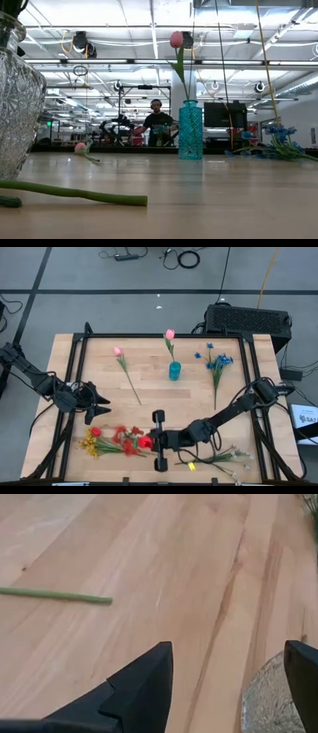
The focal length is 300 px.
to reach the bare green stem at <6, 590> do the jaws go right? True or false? False
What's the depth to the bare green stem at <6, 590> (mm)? 254mm, roughly.
